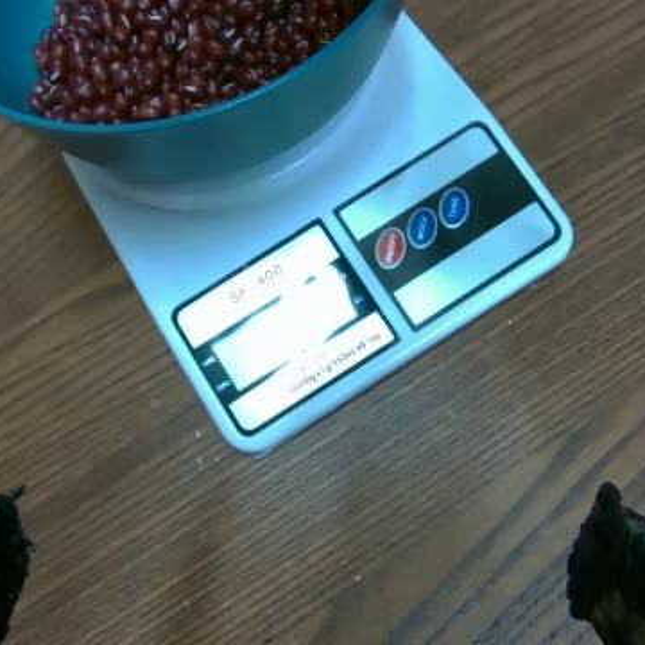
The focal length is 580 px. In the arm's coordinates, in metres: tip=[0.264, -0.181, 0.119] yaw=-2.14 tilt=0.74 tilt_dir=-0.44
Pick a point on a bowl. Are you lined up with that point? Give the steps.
Bowl: pixel (221, 133)
Spot straight below the gripper: (347, 508)
Gap right in the picture ≈ -0.029 m
Gap up in the picture ≈ 0.100 m
Picture right, in the arm's axes = (cos(yaw), sin(yaw)) = (cos(-2.14), sin(-2.14)) = (-0.539, -0.842)
Picture up, in the arm's axes = (-sin(yaw), cos(yaw)) = (0.842, -0.539)
Move = gap right × picture right + gap up × picture up = -0.029 × (-0.539, -0.842) + 0.100 × (0.842, -0.539) = (0.100, -0.029) m
Target = tip + move = (0.264, -0.181) + (0.100, -0.029) = (0.364, -0.210) m
Distance to move = √(0.100² + (-0.029)²) = 0.104 m
Lined up (within 0.02 m)? 0.104 ≥ 0.02, so no
